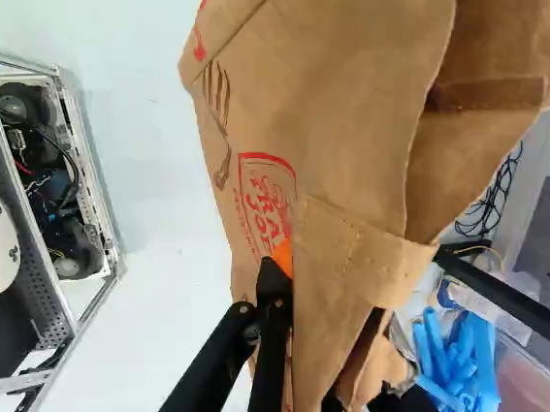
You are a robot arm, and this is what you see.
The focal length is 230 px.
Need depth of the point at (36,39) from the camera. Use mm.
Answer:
about 580mm
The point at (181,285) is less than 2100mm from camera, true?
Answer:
yes
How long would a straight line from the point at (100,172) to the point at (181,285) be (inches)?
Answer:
about 17.3in
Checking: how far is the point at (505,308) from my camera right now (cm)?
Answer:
about 68.2cm
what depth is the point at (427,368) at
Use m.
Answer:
about 1.157m
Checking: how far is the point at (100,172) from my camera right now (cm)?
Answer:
about 69.6cm
